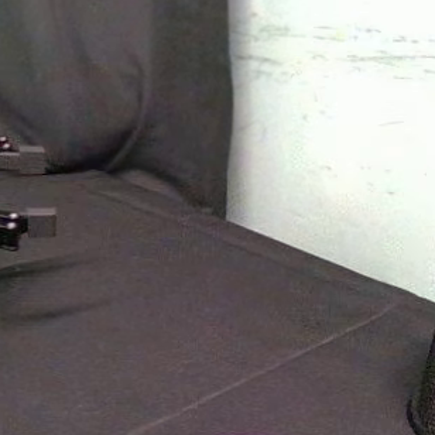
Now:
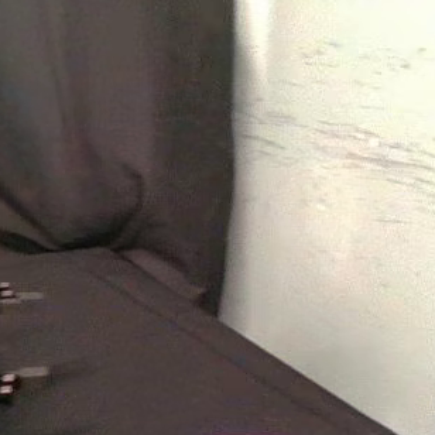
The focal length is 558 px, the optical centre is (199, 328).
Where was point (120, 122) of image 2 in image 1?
[114, 25]
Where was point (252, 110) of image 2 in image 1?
[246, 28]
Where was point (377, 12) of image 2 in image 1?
out of view
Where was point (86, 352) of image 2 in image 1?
[89, 247]
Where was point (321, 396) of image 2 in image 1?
[340, 272]
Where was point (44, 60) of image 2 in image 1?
out of view
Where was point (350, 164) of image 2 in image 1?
[354, 67]
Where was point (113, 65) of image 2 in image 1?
out of view
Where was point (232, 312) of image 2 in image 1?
hidden
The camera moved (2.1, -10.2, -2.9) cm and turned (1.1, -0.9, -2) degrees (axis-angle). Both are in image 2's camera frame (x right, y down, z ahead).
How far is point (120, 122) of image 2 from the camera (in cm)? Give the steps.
Match in image 1: (114, 25)
Lens distortion: small
With the camera's turn undone = (114, 25) rotated by (-1.1, 0.9, 2) degrees = (134, 37)
Disparity in y = 37 - 122 = -85 px
Pixels from centre = 37 - 328 = -291 px
Depth = (focal length * move down - pixels from centre * move ahead) / disparity = (558 * (-10.2) - (-291) * (-2.9)) / (-85) = (-5691.6 - 843.9) / (-85) = -6535.5 / (-85) = 76.9 cm
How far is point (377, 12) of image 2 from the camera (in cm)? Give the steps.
Match in image 1: out of view, so can't triangulate
Depth by eye: about 69.7 cm
